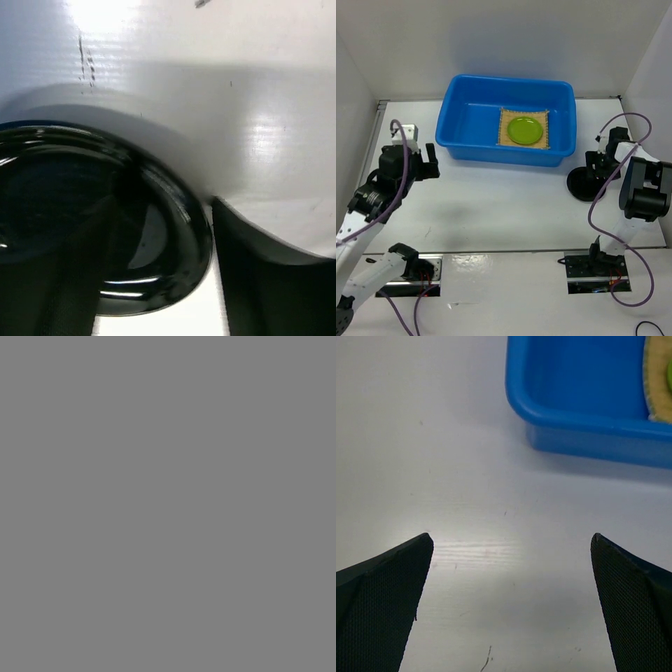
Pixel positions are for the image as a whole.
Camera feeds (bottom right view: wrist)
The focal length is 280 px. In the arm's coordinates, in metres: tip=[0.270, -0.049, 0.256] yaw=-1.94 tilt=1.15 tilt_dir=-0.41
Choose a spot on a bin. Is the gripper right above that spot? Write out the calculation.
Bin: pixel (591, 430)
Going straight down, the gripper lands at: (503, 563)
Offset right in the image ≈ 0.087 m
Offset up in the image ≈ 0.129 m
Image right, in the arm's axes = (cos(yaw), sin(yaw)) = (cos(-1.94), sin(-1.94)) = (-0.361, -0.933)
Image up, in the arm's axes = (-sin(yaw), cos(yaw)) = (0.933, -0.361)
Move = offset right × image right + offset up × image up = 0.087 × (-0.361, -0.933) + 0.129 × (0.933, -0.361) = (0.089, -0.128) m
Target = tip + move = (0.270, -0.049) + (0.089, -0.128) = (0.359, -0.177) m
Length of the move = √(0.089² + (-0.128)²) = 0.156 m
Lined up (within 0.02 m)? 0.156 ≥ 0.02, so no
